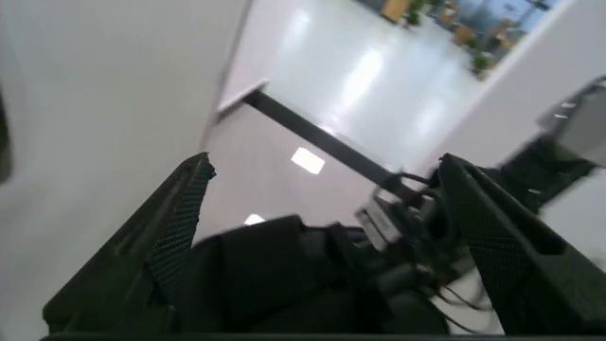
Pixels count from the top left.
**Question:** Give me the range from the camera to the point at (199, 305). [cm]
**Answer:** The estimated depth of the point at (199, 305) from the camera is 23.4 centimetres.

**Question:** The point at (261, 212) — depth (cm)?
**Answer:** The camera is separated from the point at (261, 212) by 100.0 centimetres.

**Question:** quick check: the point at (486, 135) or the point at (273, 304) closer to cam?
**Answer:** Of the point at (486, 135) and the point at (273, 304), the shallower in depth is the point at (273, 304).

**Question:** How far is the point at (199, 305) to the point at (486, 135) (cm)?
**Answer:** From the point at (199, 305) to the point at (486, 135) it is 102.7 centimetres.

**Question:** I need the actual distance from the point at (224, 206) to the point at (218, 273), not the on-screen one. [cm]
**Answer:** A straight line from the point at (224, 206) to the point at (218, 273) would be 73.0 centimetres long.

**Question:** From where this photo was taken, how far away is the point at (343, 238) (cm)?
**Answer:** The point at (343, 238) sits 27.7 centimetres from the camera.

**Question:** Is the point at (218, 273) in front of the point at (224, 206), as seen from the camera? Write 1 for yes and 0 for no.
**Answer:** 1

